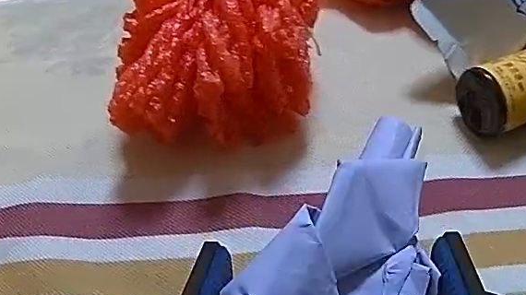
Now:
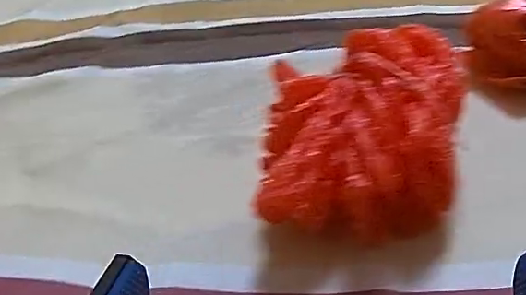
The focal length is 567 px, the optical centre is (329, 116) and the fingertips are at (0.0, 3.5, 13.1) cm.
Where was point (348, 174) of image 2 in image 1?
[200, 72]
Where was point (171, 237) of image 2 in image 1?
[33, 156]
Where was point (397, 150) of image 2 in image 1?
[249, 48]
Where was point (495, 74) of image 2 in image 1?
out of view
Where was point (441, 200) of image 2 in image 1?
[297, 102]
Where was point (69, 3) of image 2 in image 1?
out of view
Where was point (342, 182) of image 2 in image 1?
[195, 82]
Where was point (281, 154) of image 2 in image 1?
[136, 60]
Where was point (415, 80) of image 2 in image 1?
out of view
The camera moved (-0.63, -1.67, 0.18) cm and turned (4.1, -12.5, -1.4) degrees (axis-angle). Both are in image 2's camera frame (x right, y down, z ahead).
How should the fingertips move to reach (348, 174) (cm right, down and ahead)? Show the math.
Match in image 1: (200, 72)
Lens distortion: small
Without the rotation = (200, 72) rotated by (-4.1, 12.5, 1.4) degrees = (327, 112)
Shift in y = 112 - 174 = -62 px
Pixels from centre = 112 - 116 = -4 px
Depth = (focal length * move down - pixels from centre * move ahead) / shift = (567 * (-1.67) - (-4) * 0.18) / (-62) = (-946.89 - (-0.72)) / (-62) = -946.17 / (-62) = 15.3 cm
Right of the camera = (x - centre x) * depth / focal length = (348 - 329) * 15.3 / 567 = 0.5 cm
Down from the camera = (y - centre y) * depth / focal length = (174 - 116) * 15.3 / 567 = 1.6 cm
Offset = (right, down, depth) - fingertips = (0.5, 1.6, 15.3) - (0.0, 3.5, 13.1) = (0.5, -1.9, 2.2) cm
Is that point where the fingertips would close? no
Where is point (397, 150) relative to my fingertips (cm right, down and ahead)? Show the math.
Match in image 1: (249, 48)
Lens distortion: small
Without the rotation = (249, 48) rotated by (-4.1, 12.5, 1.4) degrees = (375, 89)
Shift in y = 89 - 150 = -61 px
Pixels from centre = 89 - 116 = -27 px
Depth = (focal length * move down - pixels from centre * move ahead) / shift = (567 * (-1.67) - (-27) * 0.18) / (-61) = (-946.89 - (-4.86)) / (-61) = -942.03 / (-61) = 15.4 cm
Right of the camera = (x - centre x) * depth / focal length = (397 - 329) * 15.4 / 567 = 1.8 cm
Down from the camera = (y - centre y) * depth / focal length = (150 - 116) * 15.4 / 567 = 0.9 cm
Offset = (right, down, depth) - fingertips = (1.8, 0.9, 15.4) - (0.0, 3.5, 13.1) = (1.8, -2.6, 2.3) cm
Is that point where the fingertips would close? no
